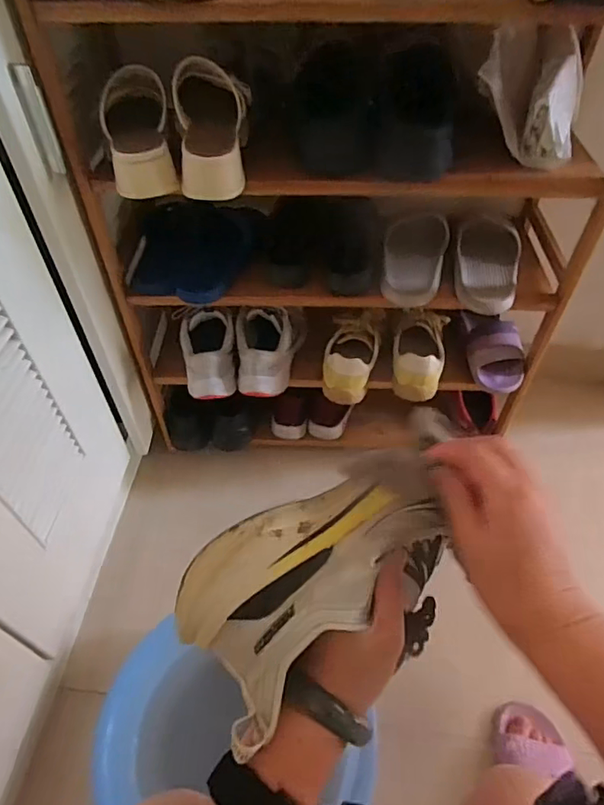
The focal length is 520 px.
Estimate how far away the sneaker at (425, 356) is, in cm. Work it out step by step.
Opposite edges: (423, 309), (413, 402)
Actual size across the view ≈ 16.2 cm
Size in pixels = sqrt((423 - 413)^2 + (402 - 309)^2) = 94 px
Depth = focal length * actual size / size in pixels = 520 * 16.2 / 94 = 89.6 cm
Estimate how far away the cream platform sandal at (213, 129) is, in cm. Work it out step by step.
Opposite edges: (204, 57), (219, 202)
Actual size across the view ≈ 17.7 cm
Size in pixels = sqrt((219 - 204)^2 + (202 - 57)^2) = 146 px
Depth = focal length * actual size / size in pixels = 520 * 17.7 / 146 = 63.0 cm
